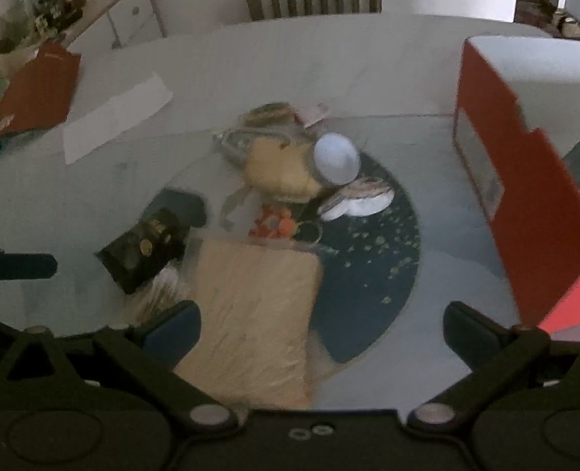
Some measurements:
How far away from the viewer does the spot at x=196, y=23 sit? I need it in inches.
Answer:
46.4 in.
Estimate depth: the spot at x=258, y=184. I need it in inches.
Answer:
11.5 in.
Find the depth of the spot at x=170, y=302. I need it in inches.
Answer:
9.7 in.
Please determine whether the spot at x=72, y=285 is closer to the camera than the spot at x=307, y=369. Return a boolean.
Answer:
False
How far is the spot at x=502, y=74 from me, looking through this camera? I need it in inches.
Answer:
10.5 in.
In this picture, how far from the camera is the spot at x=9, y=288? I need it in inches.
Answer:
12.2 in.
